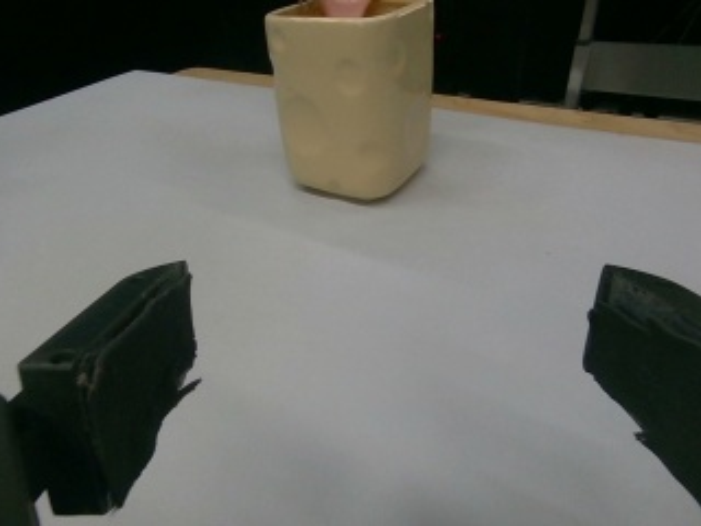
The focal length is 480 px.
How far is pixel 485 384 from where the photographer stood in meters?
0.192

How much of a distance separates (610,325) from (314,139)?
23.6 cm

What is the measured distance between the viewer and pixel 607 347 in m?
0.088

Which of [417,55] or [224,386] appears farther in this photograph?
[417,55]

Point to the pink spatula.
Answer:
[349, 7]

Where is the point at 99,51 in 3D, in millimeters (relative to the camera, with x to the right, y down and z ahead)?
(-452, -381, 843)

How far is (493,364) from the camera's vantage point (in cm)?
20.0

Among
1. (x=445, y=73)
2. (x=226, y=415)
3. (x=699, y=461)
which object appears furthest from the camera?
(x=445, y=73)

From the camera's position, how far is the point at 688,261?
244 millimetres

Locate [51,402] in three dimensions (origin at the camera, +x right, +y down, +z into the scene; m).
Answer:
(-0.038, 0.018, 0.060)

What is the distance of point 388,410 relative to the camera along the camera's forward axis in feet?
0.606

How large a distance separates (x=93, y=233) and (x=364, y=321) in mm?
198

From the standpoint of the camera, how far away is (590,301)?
226 millimetres

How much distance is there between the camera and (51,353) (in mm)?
61

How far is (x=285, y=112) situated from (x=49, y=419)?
0.262m

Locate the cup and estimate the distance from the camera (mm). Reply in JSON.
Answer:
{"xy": [353, 97], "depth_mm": 265}

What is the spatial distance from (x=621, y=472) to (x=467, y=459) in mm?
50

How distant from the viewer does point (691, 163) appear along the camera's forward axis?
0.328m
